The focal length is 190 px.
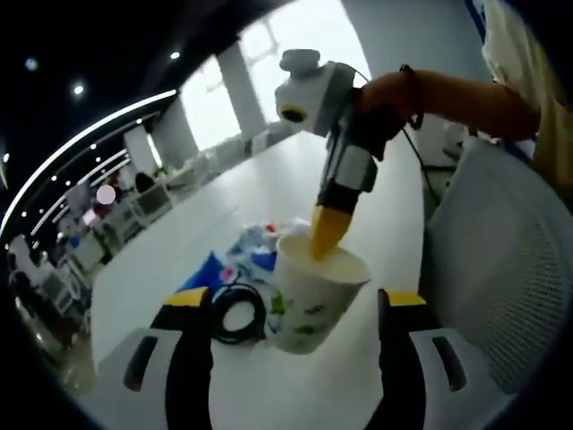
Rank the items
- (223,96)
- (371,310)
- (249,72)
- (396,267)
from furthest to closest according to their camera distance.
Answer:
(223,96), (249,72), (396,267), (371,310)

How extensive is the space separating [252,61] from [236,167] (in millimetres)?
2207

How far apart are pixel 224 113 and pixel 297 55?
369.6cm

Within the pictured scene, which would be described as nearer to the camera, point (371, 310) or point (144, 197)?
point (371, 310)

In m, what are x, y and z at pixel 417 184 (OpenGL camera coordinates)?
(0.324, 0.068, -0.420)

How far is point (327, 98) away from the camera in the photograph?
0.14 m

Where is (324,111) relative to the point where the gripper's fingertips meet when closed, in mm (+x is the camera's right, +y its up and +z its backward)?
(29, 137, -26)

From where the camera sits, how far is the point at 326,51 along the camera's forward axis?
5.542 ft

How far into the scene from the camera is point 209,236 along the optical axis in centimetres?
52.3

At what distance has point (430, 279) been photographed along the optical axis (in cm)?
21.2

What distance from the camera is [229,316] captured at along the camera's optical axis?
260 mm

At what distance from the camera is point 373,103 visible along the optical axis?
13.9 cm

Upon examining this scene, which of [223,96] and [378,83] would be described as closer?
[378,83]

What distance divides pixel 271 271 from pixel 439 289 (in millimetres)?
273

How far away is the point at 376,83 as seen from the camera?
0.462ft

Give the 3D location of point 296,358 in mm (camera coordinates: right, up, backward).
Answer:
(3, -181, -180)

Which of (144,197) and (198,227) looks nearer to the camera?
(198,227)

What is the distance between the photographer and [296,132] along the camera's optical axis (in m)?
2.63

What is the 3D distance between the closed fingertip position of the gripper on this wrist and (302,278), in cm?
2.6

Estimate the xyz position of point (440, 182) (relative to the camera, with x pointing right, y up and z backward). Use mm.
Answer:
(1507, 286, -1510)

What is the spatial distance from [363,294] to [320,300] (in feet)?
0.56

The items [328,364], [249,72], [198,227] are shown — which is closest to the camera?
[328,364]

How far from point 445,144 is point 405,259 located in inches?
83.54

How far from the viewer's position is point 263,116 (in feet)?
8.92

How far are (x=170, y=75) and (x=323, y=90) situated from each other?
4.61 m

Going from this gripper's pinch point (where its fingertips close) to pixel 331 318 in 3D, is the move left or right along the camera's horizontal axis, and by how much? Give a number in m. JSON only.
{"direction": "right", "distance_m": 0.027}

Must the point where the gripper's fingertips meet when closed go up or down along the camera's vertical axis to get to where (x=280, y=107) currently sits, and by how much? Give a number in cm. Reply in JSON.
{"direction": "up", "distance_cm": 14.6}
